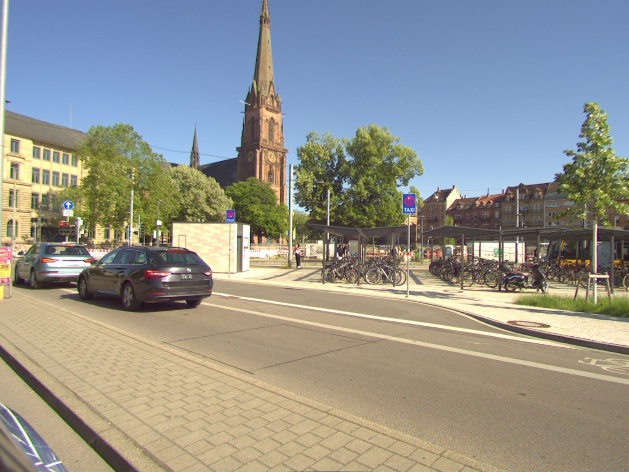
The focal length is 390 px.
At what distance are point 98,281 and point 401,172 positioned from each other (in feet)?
171

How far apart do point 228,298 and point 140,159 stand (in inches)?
2364

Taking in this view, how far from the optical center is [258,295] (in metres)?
13.0

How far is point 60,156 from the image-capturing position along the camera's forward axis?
75.5m

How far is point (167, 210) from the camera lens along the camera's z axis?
219 feet

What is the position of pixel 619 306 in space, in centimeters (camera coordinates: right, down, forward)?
(785, 177, 974)

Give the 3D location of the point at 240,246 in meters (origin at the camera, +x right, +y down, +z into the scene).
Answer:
(-4.42, 0.58, 23.75)

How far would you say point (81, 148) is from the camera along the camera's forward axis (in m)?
65.7

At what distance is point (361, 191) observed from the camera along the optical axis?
57.0 m

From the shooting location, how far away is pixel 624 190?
10383mm

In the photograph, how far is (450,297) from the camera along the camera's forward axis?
13.0 metres

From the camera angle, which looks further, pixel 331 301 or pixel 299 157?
pixel 299 157

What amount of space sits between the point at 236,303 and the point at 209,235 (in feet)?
39.6

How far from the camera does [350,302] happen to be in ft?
37.1

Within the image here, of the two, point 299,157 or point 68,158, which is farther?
point 68,158

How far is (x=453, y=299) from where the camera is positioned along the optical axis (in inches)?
477

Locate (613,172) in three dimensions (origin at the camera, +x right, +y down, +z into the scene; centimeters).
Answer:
(836, -172, 1057)

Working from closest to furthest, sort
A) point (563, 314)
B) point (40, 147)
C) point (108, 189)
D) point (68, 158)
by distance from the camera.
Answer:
point (563, 314) < point (108, 189) < point (40, 147) < point (68, 158)

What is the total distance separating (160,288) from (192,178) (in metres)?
68.8

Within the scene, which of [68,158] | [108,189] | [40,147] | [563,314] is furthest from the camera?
[68,158]

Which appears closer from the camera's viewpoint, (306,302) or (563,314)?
(563,314)

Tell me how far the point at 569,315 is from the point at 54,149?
3405 inches

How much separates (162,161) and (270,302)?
63630mm
